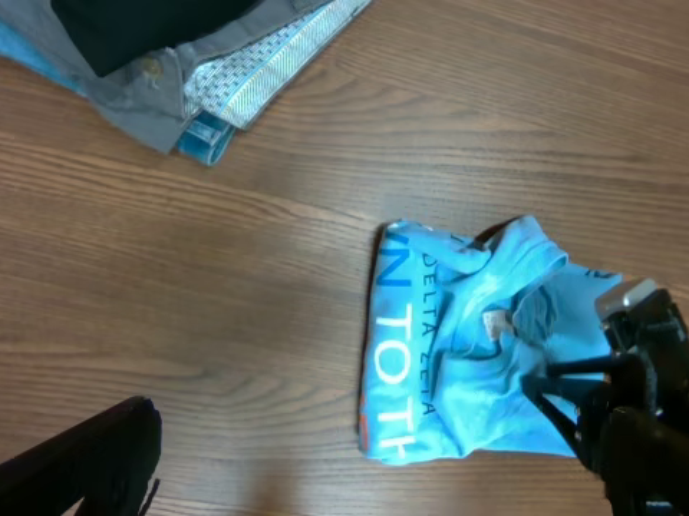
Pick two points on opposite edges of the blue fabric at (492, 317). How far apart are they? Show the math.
Physical span ≈ 19.9 cm
Edge pixels: (480, 447), (501, 230)
Apparent span = √((501 − 480)² + (447 − 230)²) = 218 px
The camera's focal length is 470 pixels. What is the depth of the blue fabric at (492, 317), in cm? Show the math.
Distance = focal length × physical span / apparent span = 470 × 19.9 / 218 = 42.9 cm
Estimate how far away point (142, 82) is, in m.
0.320
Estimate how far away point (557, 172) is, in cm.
45.9
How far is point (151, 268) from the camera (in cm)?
40.1
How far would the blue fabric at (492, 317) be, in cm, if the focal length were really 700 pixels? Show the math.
Distance = focal length × physical span / apparent span = 700 × 19.9 / 218 = 63.9 cm
